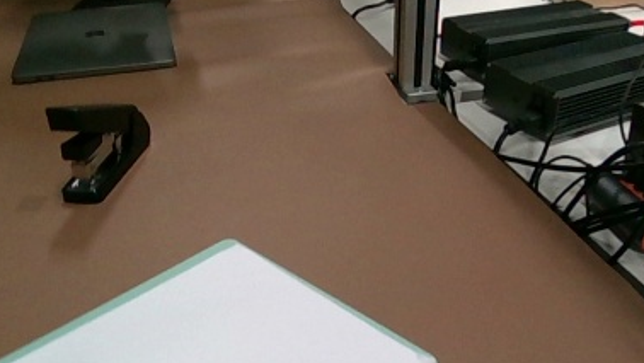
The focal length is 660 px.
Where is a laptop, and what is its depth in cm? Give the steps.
Location: (128, 36)
Endpoints: (21, 49), (168, 34)
Size in pixels = sqrt((168 - 21)^2 + (49 - 34)^2) = 148 px
True size ≈ 20.9 cm
Depth = focal length * true size / size in pixels = 660 * 20.9 / 148 = 93.2 cm
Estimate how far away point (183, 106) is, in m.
0.796
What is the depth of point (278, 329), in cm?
46.3
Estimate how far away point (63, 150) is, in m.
0.591
